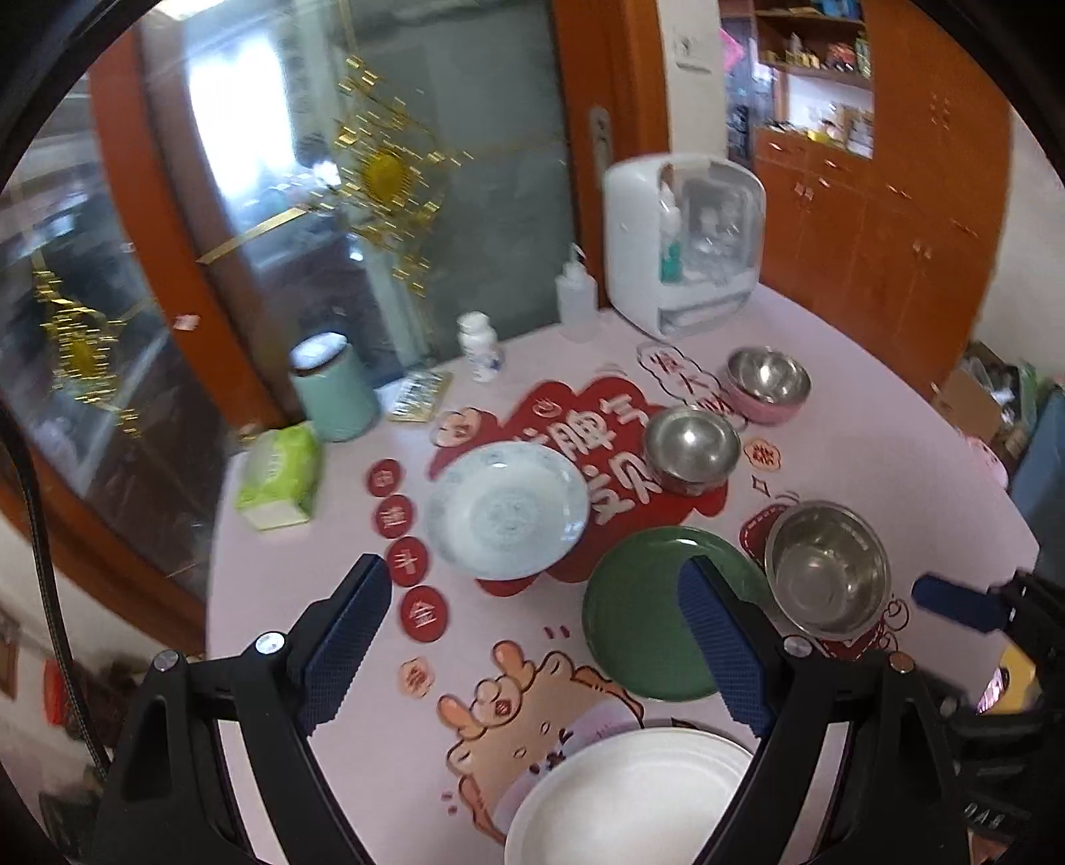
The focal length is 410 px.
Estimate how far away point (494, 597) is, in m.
0.390
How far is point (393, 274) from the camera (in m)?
0.574
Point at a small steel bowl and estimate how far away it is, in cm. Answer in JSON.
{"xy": [693, 448], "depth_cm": 44.3}
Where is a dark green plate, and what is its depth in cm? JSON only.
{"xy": [638, 635], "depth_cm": 34.0}
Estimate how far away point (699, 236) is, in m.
0.555
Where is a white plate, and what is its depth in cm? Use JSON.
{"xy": [508, 509], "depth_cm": 45.3}
